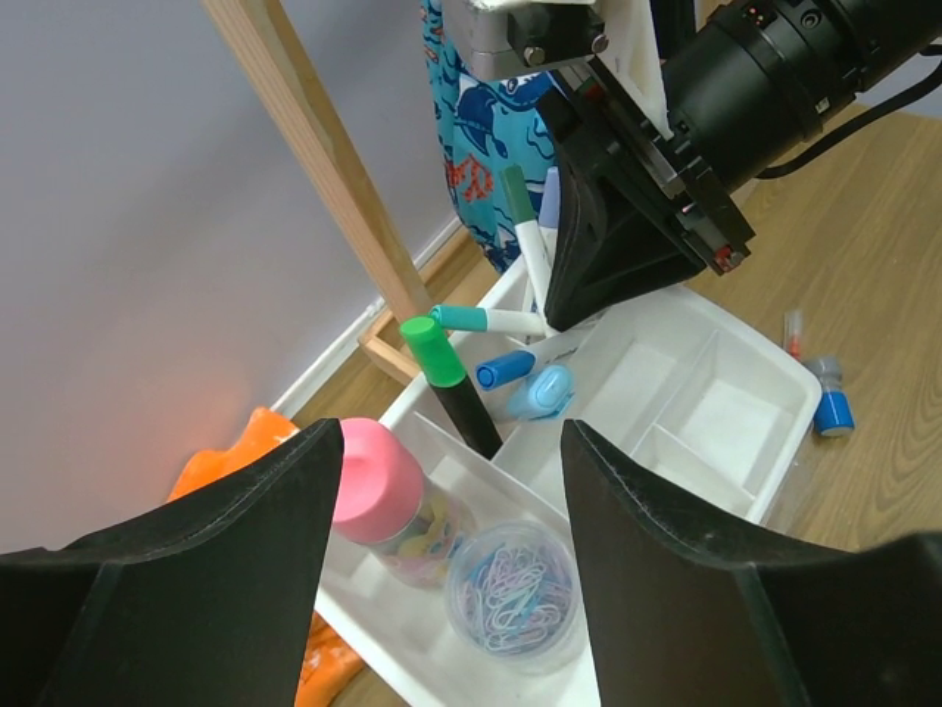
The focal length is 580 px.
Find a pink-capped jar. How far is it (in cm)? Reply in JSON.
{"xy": [390, 508], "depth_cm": 21.5}
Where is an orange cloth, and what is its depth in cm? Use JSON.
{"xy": [331, 663], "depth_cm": 47.3}
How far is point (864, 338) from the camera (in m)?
0.525
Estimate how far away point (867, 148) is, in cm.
63.7
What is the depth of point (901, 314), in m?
0.527
